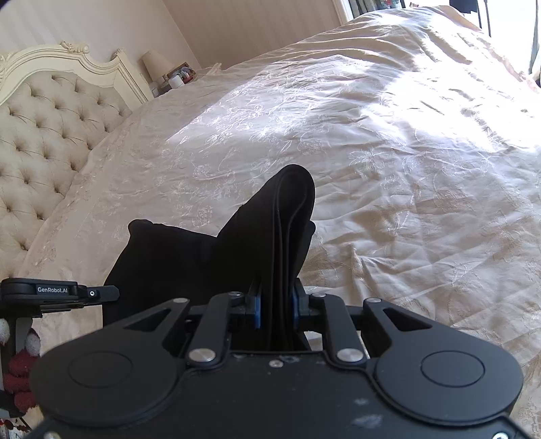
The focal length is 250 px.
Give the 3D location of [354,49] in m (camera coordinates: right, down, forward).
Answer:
(0.297, -0.668, 0.783)

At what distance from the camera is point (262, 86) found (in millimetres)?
888

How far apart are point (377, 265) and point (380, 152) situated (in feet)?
0.759

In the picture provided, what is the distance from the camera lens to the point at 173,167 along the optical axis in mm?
712

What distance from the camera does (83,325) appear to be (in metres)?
0.466

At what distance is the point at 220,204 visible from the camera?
0.510 metres

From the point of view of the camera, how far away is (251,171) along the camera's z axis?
540 mm

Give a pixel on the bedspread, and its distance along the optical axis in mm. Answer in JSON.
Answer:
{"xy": [388, 168], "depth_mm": 405}

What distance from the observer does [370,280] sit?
308mm

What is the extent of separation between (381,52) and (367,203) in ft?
2.337

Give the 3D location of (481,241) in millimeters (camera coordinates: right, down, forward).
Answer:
(283, 28, 266)

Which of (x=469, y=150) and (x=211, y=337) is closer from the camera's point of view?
(x=211, y=337)

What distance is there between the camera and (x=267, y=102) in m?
0.774

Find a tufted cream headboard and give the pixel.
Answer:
(44, 142)

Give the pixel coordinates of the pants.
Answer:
(277, 243)

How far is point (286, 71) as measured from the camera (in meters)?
0.916

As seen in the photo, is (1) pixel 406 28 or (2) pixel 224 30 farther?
(2) pixel 224 30

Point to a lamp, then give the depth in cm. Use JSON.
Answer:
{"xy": [156, 62], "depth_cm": 152.0}

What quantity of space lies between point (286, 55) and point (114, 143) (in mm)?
924

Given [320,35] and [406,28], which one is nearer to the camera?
[406,28]

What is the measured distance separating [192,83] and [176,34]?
131.6cm
